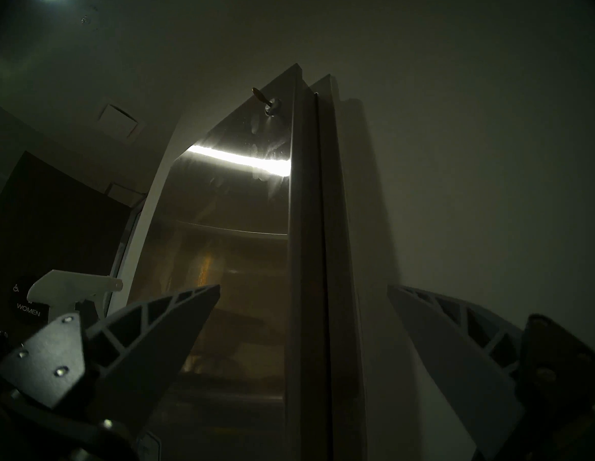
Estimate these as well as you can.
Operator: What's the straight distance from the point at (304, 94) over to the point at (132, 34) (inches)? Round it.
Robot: About 58 inches, straight-line.
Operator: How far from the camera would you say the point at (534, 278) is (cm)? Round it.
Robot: 12 centimetres, roughly.
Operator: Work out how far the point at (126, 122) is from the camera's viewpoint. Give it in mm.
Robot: It's about 1536 millimetres away.
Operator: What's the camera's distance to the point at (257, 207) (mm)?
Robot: Estimated at 217 millimetres.
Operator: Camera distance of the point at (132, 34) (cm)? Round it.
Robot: It's 107 centimetres away.
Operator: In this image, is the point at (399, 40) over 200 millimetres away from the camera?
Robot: Yes.
